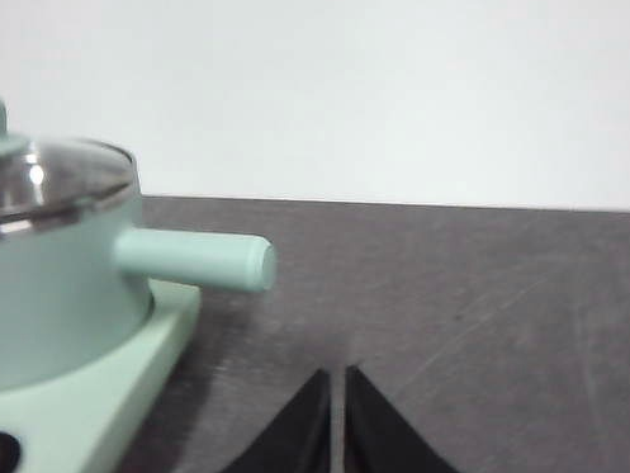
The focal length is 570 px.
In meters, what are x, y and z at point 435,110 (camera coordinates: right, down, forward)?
(0.148, -0.154, 0.701)

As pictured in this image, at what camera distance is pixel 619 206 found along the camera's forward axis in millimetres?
712

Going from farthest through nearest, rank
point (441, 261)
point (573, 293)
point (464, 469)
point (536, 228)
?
point (536, 228)
point (441, 261)
point (573, 293)
point (464, 469)

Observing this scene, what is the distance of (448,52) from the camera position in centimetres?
67.6

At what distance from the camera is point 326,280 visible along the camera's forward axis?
53.5 cm

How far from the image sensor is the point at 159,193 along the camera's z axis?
2.565 ft

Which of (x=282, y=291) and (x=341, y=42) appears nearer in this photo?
(x=282, y=291)

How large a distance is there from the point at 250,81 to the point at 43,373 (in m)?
0.495

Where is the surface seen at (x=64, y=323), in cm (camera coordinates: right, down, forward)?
(-12.9, 4.5, 29.9)

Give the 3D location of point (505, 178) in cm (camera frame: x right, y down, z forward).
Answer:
(24.1, -7.4, 71.9)

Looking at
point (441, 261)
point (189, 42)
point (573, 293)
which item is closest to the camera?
point (573, 293)

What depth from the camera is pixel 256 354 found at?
16.61 inches

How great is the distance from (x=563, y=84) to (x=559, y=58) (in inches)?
1.17

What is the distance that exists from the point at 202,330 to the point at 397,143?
0.382m

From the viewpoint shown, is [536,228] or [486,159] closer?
[536,228]

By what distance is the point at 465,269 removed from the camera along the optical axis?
557mm

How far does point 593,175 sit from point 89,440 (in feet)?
2.136

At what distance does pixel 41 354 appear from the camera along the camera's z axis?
11.69 inches

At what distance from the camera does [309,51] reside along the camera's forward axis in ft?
2.277

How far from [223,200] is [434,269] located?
0.316 m

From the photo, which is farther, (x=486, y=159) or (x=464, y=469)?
(x=486, y=159)

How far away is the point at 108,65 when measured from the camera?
72.9cm

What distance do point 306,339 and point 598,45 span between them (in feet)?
1.620
